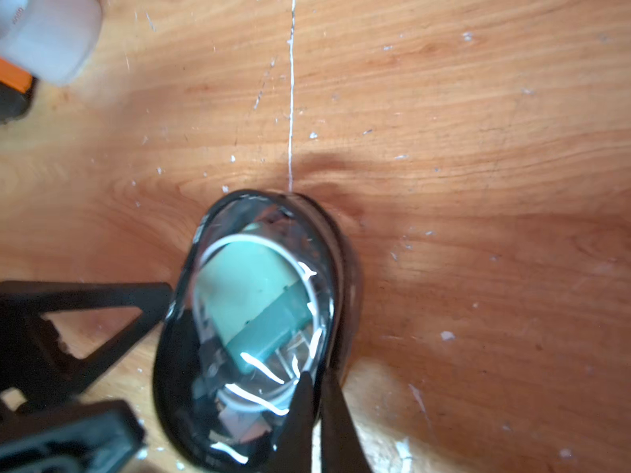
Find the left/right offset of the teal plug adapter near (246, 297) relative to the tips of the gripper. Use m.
left: 0.033
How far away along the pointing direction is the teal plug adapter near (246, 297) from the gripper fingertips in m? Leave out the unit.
0.031
